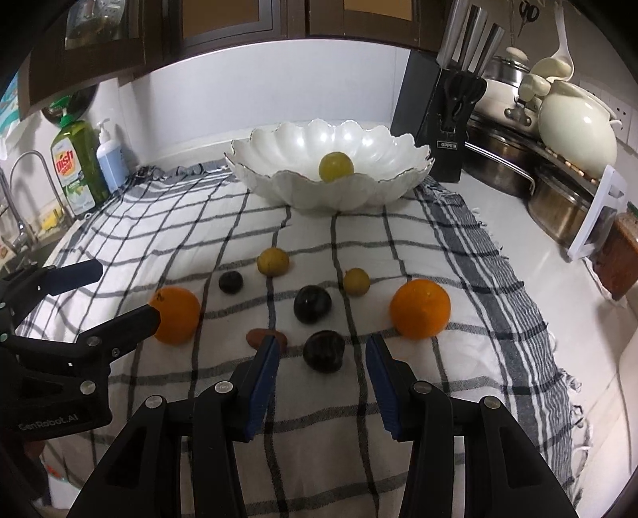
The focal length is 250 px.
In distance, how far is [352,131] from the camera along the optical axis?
38.7 cm

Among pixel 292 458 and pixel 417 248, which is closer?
pixel 292 458

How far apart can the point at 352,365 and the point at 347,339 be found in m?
0.021

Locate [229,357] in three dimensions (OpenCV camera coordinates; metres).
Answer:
(-0.066, 0.059, 0.158)

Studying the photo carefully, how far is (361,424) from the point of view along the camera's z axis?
12.6 cm

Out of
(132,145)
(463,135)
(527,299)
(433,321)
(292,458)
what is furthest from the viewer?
(132,145)

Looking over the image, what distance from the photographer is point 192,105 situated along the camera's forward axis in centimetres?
35.1

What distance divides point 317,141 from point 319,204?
0.219 m

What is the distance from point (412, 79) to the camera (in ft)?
0.941

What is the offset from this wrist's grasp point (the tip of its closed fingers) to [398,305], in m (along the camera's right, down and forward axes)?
(0.051, -0.015, 0.033)

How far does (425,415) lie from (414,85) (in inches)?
16.98

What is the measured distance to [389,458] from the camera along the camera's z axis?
0.109 metres

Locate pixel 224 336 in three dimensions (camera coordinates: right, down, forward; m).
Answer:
(-0.073, 0.047, 0.170)

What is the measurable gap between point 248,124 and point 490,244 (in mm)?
469

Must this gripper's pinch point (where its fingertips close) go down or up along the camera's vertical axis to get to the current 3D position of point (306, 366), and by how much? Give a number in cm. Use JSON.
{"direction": "down", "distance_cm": 2.5}

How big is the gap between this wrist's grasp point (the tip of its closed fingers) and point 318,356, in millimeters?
20

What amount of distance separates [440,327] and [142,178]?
0.560 metres

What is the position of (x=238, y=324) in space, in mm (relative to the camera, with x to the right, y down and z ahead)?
(-64, 38, 178)

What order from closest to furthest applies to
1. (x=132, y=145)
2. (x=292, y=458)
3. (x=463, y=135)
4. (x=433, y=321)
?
1. (x=292, y=458)
2. (x=433, y=321)
3. (x=463, y=135)
4. (x=132, y=145)

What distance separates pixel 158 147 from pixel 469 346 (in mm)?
619

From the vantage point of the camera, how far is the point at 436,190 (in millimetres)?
325

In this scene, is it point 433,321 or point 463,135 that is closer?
point 433,321

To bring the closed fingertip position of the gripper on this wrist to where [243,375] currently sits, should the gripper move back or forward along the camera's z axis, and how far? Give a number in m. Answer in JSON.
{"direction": "back", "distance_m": 0.044}

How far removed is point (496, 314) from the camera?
0.178 meters

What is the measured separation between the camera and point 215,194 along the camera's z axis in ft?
1.088

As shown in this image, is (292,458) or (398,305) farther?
(398,305)

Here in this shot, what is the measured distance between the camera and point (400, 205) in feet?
0.980
